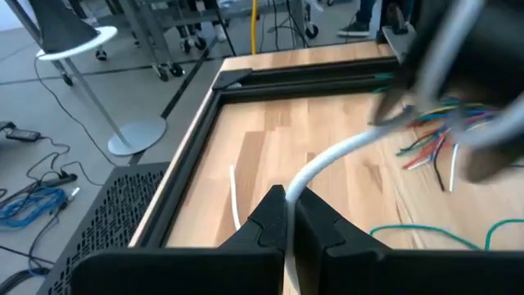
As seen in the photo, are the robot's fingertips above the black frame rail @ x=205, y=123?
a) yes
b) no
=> b)
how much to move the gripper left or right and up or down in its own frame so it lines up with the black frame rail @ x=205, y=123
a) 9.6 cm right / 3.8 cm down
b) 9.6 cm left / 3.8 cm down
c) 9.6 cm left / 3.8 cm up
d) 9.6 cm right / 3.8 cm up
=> b)
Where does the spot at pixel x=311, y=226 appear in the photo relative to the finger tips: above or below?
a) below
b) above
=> a)
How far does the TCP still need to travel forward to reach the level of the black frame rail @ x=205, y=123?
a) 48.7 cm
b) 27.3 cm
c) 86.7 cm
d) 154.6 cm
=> b)
